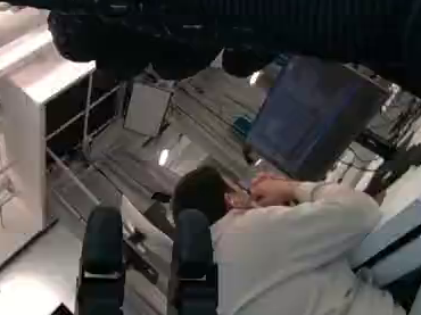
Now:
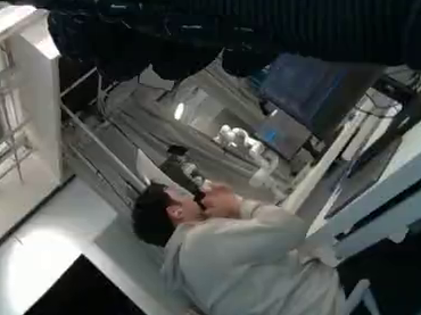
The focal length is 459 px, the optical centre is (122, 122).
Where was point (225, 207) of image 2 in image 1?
moved
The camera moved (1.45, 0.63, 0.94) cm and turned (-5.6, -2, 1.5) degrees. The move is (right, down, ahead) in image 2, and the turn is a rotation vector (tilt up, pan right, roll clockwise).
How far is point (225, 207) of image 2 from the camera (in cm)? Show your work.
Match in image 1: it moved, so can't triangulate
Estimated depth ~ 142.8 cm
